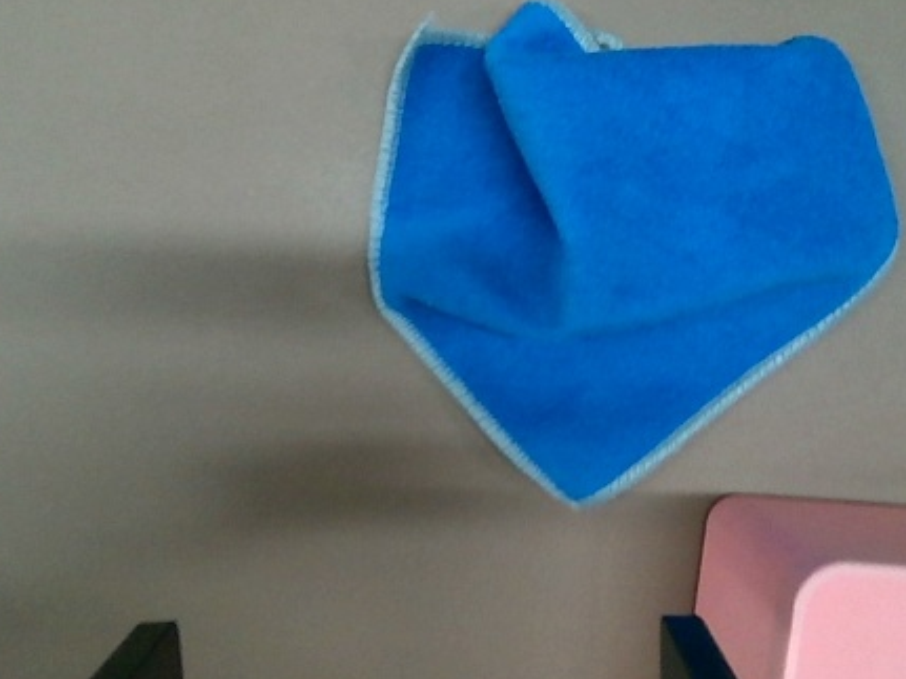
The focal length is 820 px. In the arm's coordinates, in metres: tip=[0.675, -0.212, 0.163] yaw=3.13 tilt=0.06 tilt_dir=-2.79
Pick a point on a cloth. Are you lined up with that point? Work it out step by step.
Cloth: pixel (629, 278)
Spot straight below the gripper: (424, 440)
Offset right in the image ≈ 0.074 m
Offset up in the image ≈ 0.066 m
Image right, in the arm's axes = (cos(yaw), sin(yaw)) = (cos(3.13), sin(3.13)) = (-1.000, 0.012)
Image up, in the arm's axes = (-sin(yaw), cos(yaw)) = (-0.012, -1.000)
Move = offset right * image right + offset up * image up = 0.074 * (-1.000, 0.012) + 0.066 * (-0.012, -1.000) = (-0.075, -0.065) m
Goal = tip + move = (0.675, -0.212) + (-0.075, -0.065) = (0.600, -0.277) m
Distance to move = sqrt((-0.075)^2 + (-0.065)^2) = 0.099 m
Lined up (within 0.02 m)? 0.099 >= 0.02, so no
